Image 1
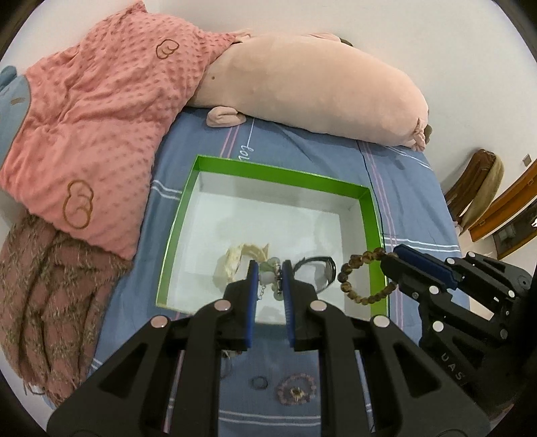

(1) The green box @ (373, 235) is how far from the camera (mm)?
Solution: 277 millimeters
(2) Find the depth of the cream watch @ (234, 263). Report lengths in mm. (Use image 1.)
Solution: 239 millimeters
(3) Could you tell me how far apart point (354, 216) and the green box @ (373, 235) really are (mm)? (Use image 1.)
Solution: 69 millimeters
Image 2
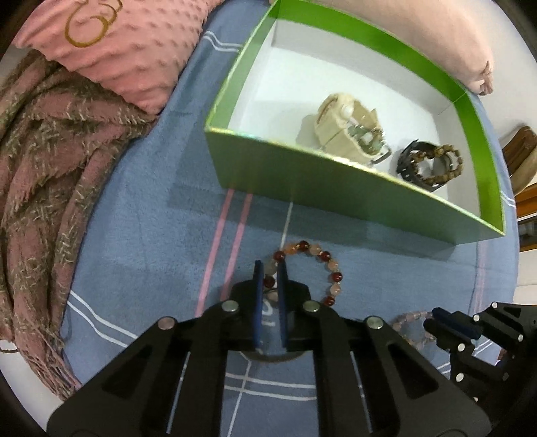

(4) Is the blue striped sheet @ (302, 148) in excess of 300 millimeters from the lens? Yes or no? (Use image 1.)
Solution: Yes
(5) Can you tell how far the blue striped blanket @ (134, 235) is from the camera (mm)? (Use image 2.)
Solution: 118 millimeters
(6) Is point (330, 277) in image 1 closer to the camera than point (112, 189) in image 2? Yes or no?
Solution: No
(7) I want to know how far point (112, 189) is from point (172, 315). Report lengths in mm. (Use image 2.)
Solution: 100 millimeters
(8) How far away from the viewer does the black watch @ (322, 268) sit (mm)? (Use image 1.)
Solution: 299 millimeters
